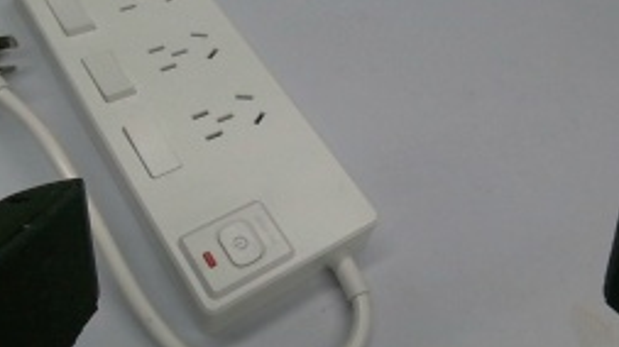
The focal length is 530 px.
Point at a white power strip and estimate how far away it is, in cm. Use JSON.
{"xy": [255, 208], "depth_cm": 21.8}
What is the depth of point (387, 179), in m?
0.27
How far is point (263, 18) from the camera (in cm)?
31.2
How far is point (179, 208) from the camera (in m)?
0.21
